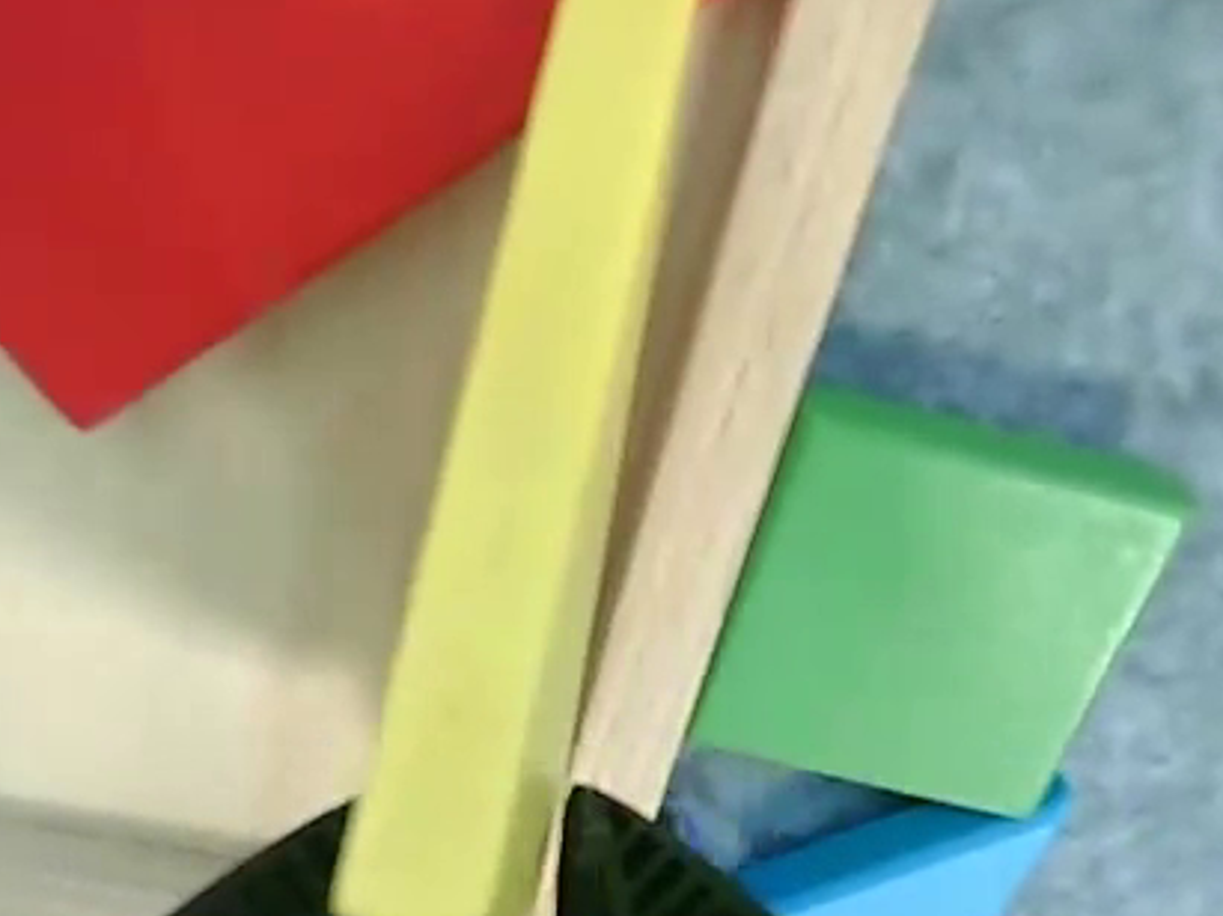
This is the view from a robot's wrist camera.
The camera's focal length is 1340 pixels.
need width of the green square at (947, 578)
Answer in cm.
Approximately 3.4cm.
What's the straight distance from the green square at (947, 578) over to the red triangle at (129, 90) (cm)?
Approximately 7.8cm.
